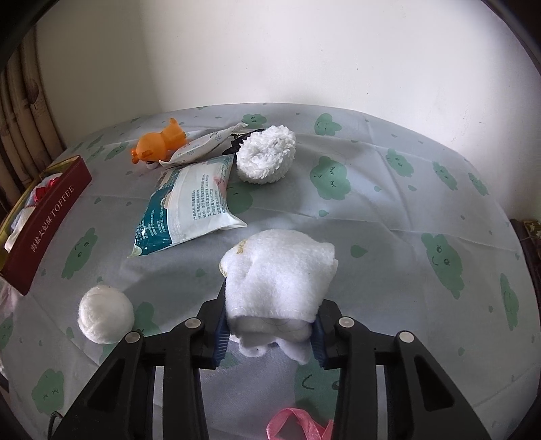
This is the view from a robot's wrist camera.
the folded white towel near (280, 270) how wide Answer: 4.6 cm
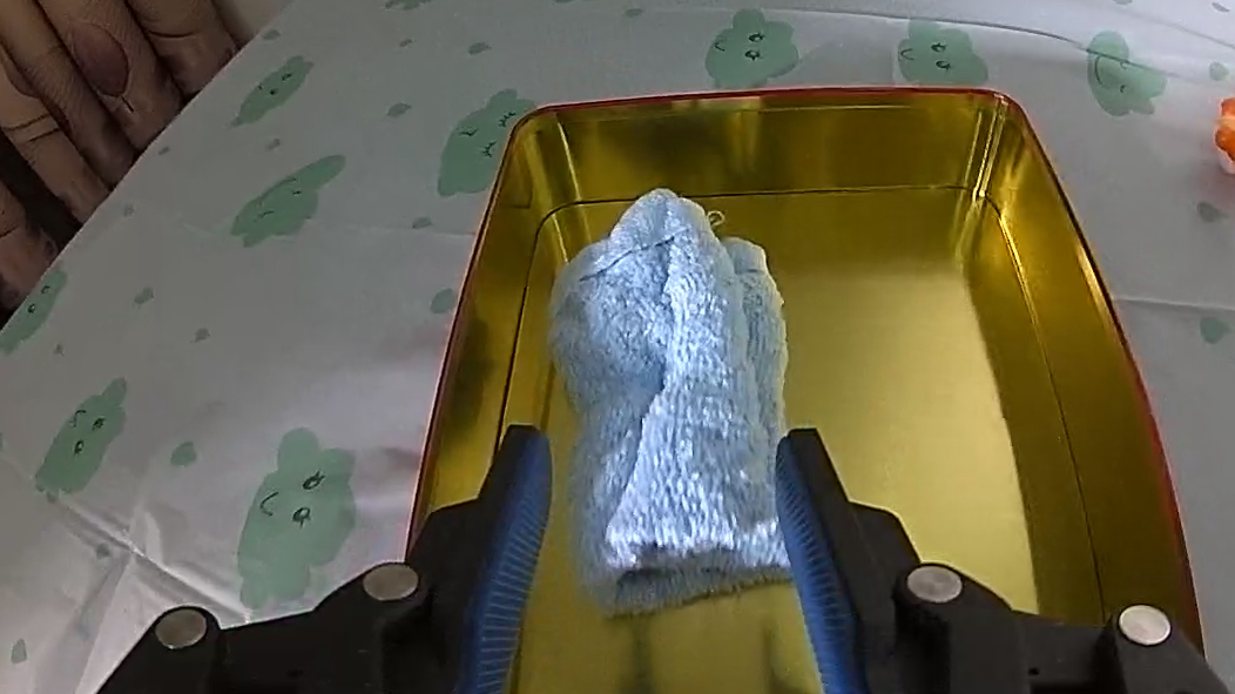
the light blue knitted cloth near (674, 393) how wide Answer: 5.7 cm
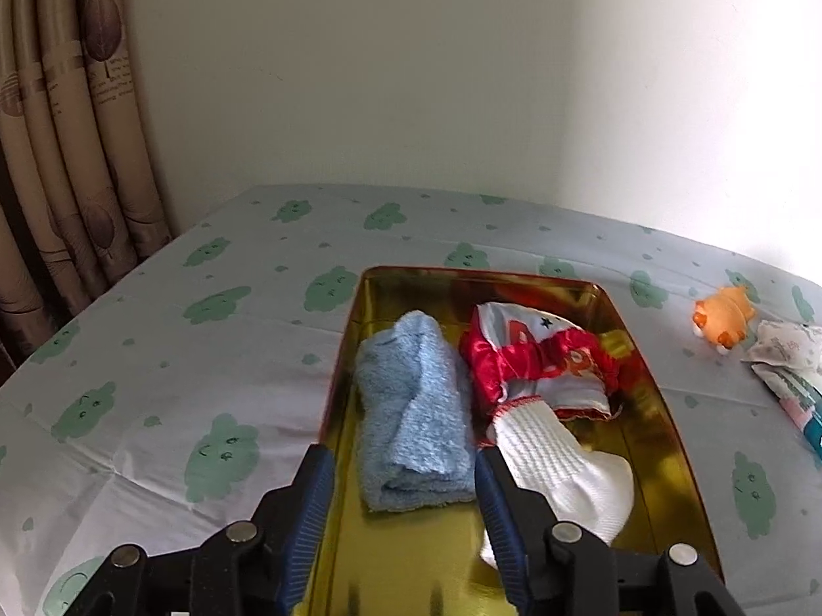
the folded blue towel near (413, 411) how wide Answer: 5.7 cm
